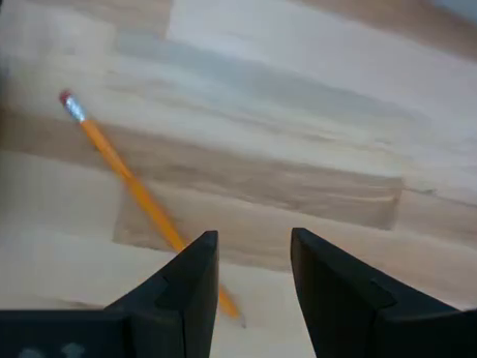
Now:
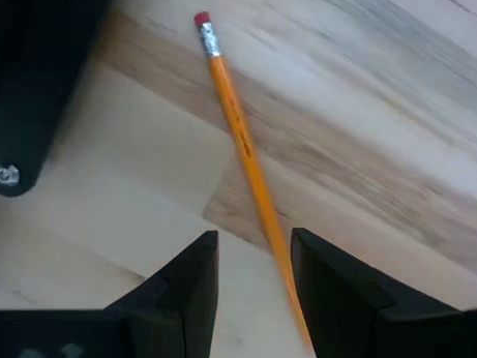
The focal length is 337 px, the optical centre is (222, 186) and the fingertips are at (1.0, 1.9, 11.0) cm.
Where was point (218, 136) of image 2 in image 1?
[105, 176]
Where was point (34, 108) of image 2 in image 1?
out of view
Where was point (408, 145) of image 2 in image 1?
[250, 142]
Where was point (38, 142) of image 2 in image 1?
out of view
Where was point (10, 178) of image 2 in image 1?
out of view
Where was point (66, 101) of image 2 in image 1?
out of view
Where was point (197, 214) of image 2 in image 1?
[108, 241]
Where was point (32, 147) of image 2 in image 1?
out of view
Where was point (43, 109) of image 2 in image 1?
out of view
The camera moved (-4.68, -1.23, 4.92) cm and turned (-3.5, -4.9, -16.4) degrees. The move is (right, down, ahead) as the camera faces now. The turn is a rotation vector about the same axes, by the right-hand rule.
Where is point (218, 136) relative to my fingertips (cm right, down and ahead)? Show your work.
Match in image 1: (105, 176)
Lens distortion: small
With the camera's turn undone = (105, 176) rotated by (3.5, 4.9, 16.4) degrees = (146, 128)
Shift in x = 146 - 218 = -72 px
Pixels from centre = 146 - 222 = -76 px
Depth = (focal length * move right - pixels from centre * move ahead) / shift = (337 * (-4.68) - (-76) * 4.92) / (-72) = (-1577.16 - (-373.92)) / (-72) = -1203.24 / (-72) = 16.7 cm
Right of the camera = (x - centre x) * depth / focal length = (218 - 222) * 16.7 / 337 = -0.2 cm
Down from the camera = (y - centre y) * depth / focal length = (136 - 186) * 16.7 / 337 = -2.5 cm
From the fingertips = (right, down, depth) - fingertips = (-0.2, -2.5, 16.7) - (1.0, 1.9, 11.0) = (-1.2, -4.4, 5.7) cm
Between the fingers? no
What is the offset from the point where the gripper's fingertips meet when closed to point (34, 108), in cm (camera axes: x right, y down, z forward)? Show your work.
Match in image 1: out of view, so can't triangulate
Depth by eye ~ 13.8 cm
Right of the camera = (x - centre x) * depth / focal length = (34 - 222) * 13.8 / 337 = -7.7 cm
Down from the camera = (y - centre y) * depth / focal length = (108 - 186) * 13.8 / 337 = -3.2 cm
From the fingertips = (right, down, depth) - fingertips = (-7.7, -3.2, 13.8) - (1.0, 1.9, 11.0) = (-8.7, -5.1, 2.8) cm
Between the fingers? no
